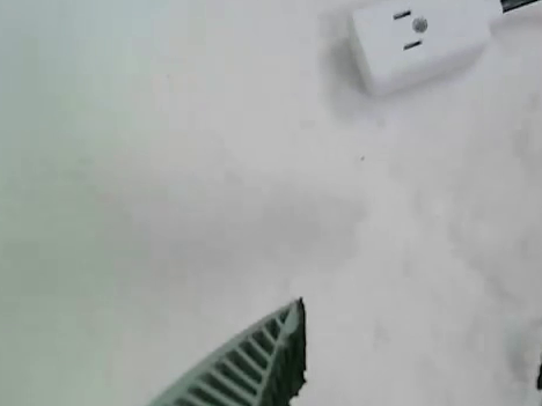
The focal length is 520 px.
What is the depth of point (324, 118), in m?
0.214
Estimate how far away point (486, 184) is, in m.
0.208
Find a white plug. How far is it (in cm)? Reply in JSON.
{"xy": [422, 34], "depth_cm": 19.4}
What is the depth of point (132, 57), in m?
0.220
